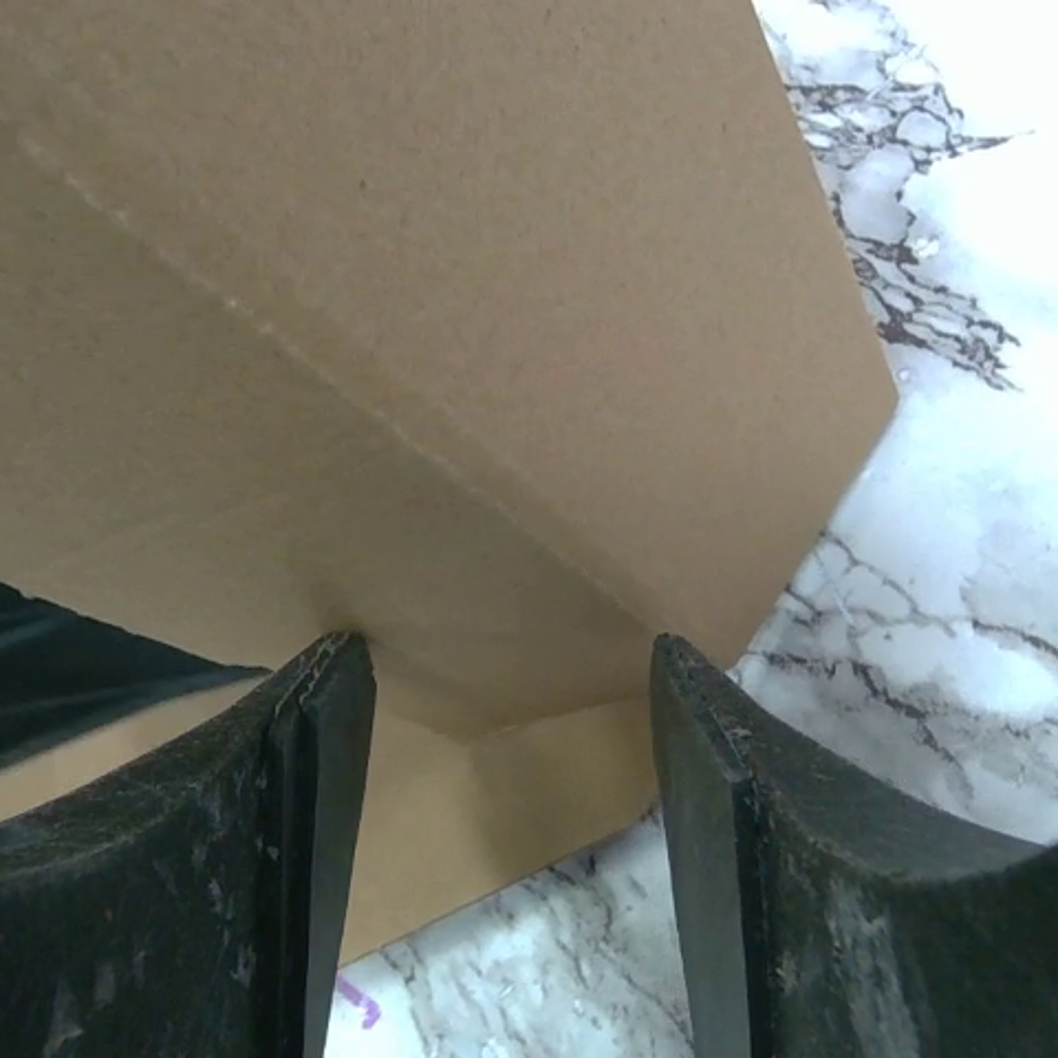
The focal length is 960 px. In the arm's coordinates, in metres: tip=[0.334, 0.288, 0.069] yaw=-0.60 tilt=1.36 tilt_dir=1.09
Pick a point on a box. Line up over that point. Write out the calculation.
Box: at (292, 320)
Spot straight below the gripper: (508, 656)
Gap right in the picture ≈ 0.020 m (as if seen from straight overhead; perspective puts the point's pixel left of the landing spot)
Gap up in the picture ≈ 0.008 m
Picture right, in the arm's axes = (cos(yaw), sin(yaw)) = (cos(-0.60), sin(-0.60)) = (0.825, -0.565)
Picture up, in the arm's axes = (-sin(yaw), cos(yaw)) = (0.565, 0.825)
Move = gap right * picture right + gap up * picture up = 0.020 * (0.825, -0.565) + 0.008 * (0.565, 0.825) = (0.021, -0.005) m
New position = tip + move = (0.334, 0.288) + (0.021, -0.005) = (0.355, 0.283) m
Length of the move = sqrt(0.021^2 + (-0.005)^2) = 0.022 m
Lined up before the move (within 0.02 m)? 0.022 >= 0.02, so no
